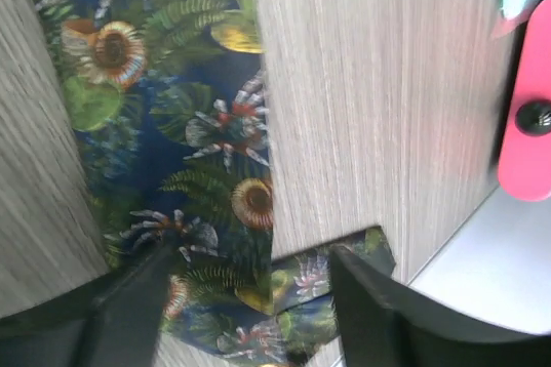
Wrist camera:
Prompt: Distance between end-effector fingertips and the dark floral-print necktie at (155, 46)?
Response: I'd put it at 77 mm.

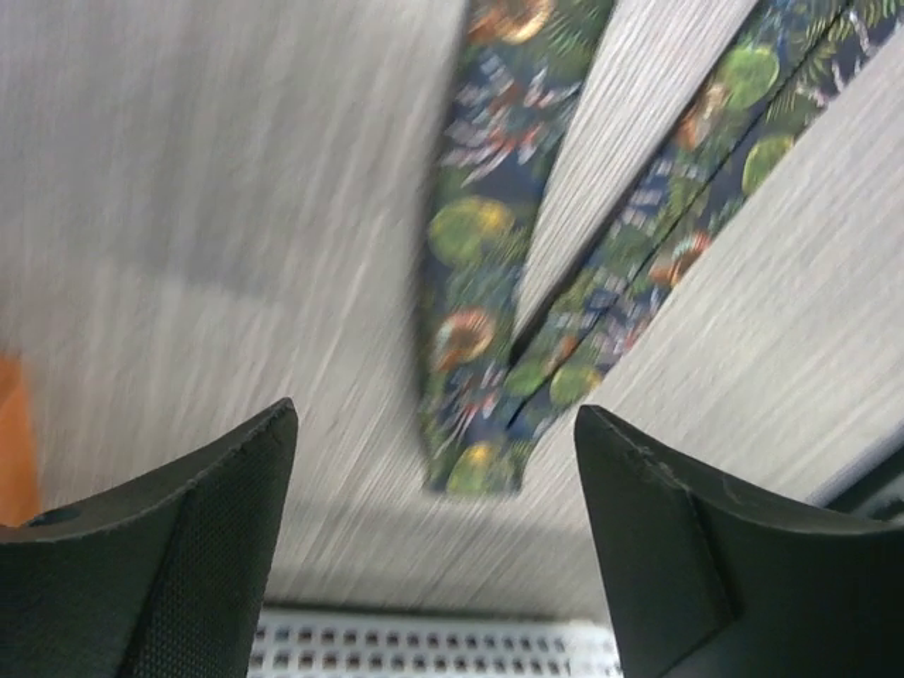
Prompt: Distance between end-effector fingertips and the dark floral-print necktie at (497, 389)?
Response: I'd put it at 53 mm.

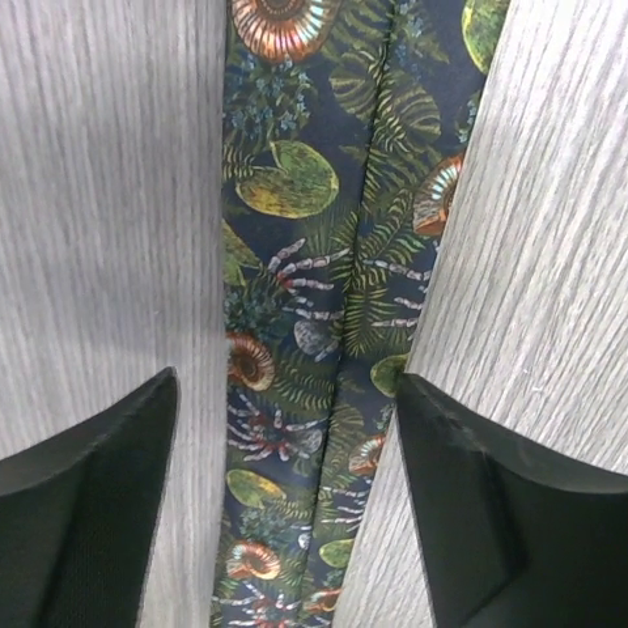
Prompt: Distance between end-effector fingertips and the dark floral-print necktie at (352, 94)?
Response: I'd put it at 78 mm.

